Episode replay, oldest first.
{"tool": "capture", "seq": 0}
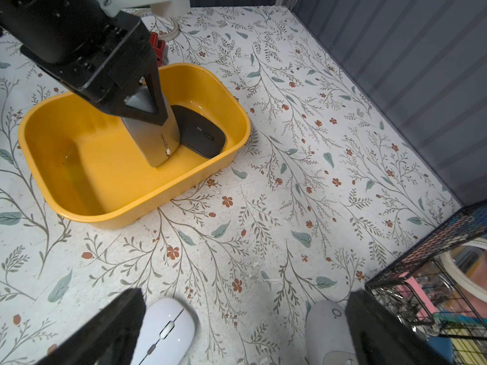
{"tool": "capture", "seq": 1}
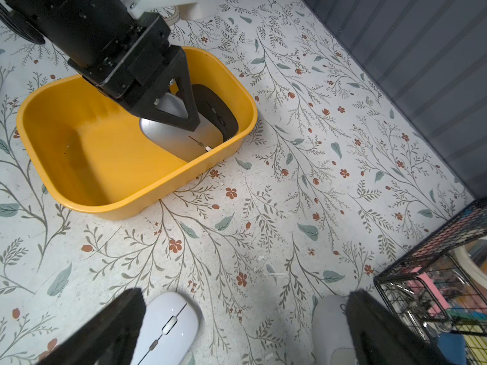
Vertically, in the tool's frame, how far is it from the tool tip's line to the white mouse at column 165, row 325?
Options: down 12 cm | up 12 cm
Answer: down 12 cm
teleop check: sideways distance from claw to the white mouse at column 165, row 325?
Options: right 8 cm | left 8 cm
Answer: left 8 cm
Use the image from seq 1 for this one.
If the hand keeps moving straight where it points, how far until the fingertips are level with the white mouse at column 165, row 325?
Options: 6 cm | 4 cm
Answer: 6 cm
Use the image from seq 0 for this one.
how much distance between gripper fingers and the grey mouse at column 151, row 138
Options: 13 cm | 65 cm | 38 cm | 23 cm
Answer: 23 cm
